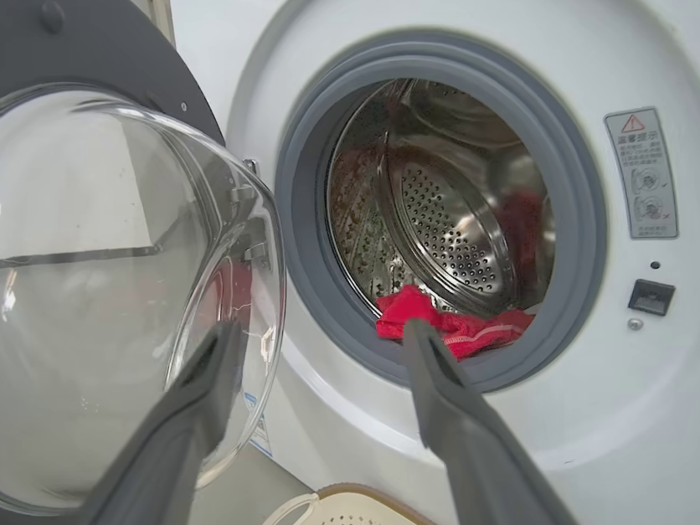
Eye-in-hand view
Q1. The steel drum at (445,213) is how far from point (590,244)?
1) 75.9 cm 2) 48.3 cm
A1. 2

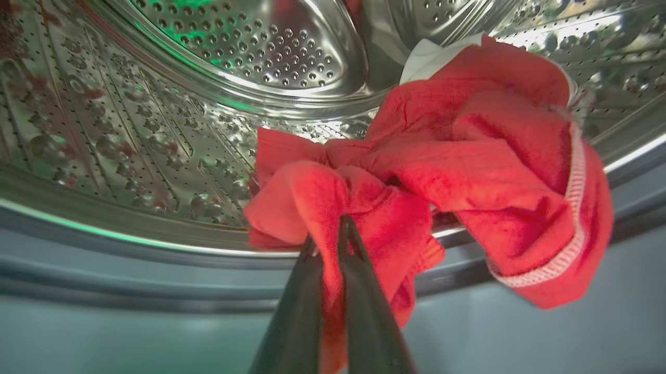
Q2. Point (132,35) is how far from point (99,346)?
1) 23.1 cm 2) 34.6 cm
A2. 2

